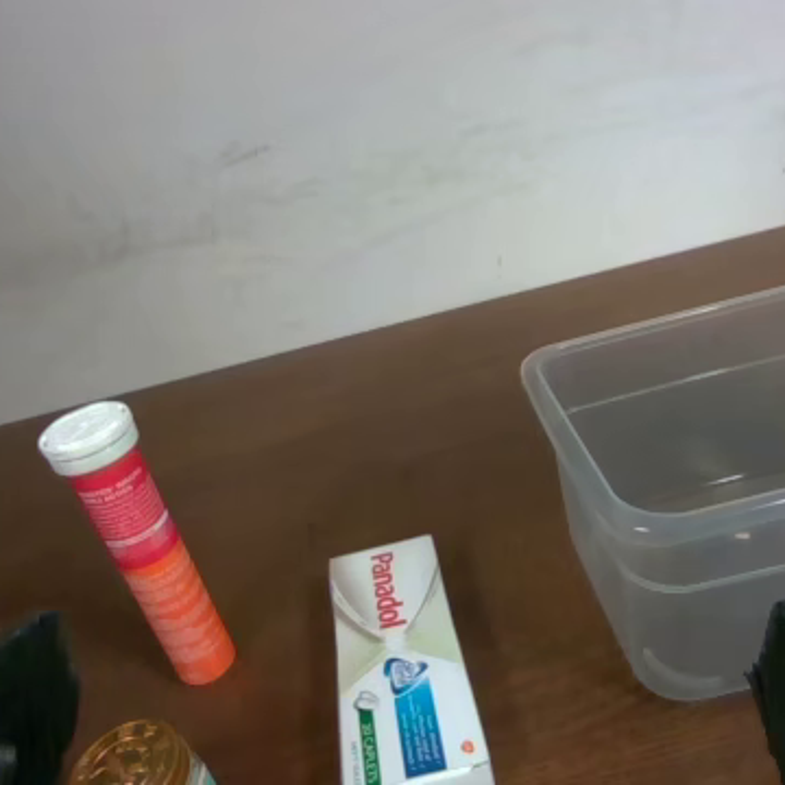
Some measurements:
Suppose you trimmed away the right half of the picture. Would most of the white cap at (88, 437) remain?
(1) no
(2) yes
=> 2
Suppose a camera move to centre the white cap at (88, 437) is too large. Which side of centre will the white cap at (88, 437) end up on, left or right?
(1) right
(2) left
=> 1
